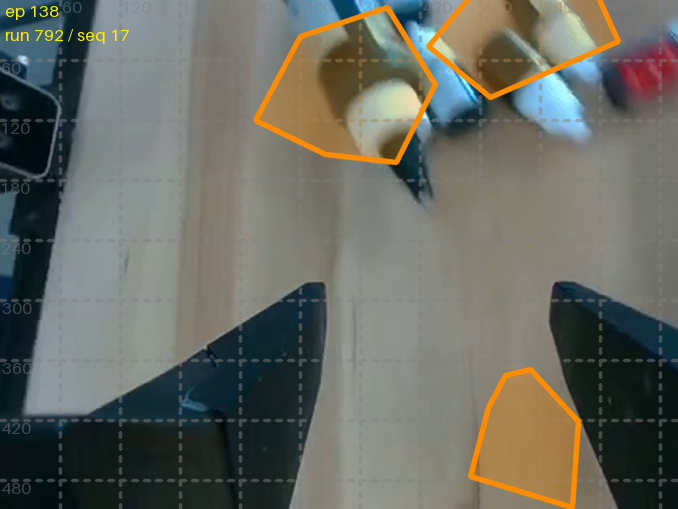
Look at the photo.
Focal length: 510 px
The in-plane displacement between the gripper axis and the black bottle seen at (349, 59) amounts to 2.9 cm left and 4.7 cm up.
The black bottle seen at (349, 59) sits 18.0 cm from the camera.
